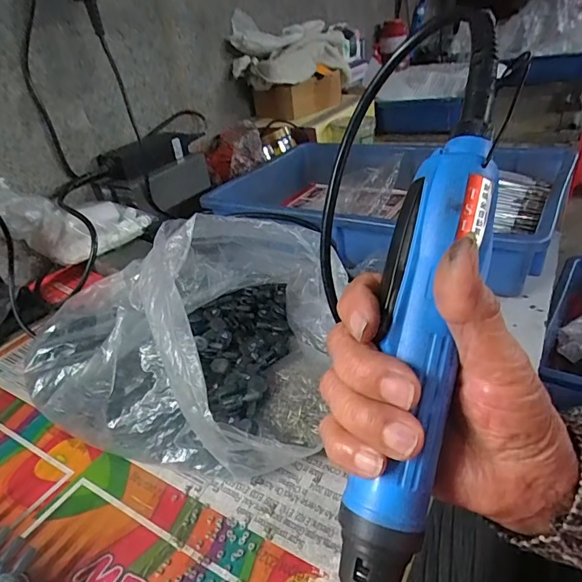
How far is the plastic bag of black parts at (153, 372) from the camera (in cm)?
40.5
